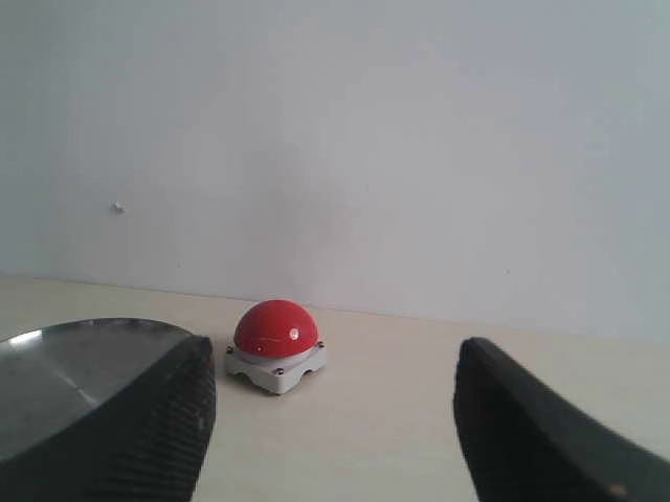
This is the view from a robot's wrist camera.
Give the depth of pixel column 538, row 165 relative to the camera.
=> 615 mm, roughly.
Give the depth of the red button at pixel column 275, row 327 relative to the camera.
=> 527 mm, roughly.
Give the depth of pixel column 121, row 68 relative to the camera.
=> 682 mm, roughly.
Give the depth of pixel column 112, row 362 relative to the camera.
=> 573 mm, roughly.
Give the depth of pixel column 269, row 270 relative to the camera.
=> 728 mm, roughly.
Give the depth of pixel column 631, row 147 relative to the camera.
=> 590 mm, roughly.
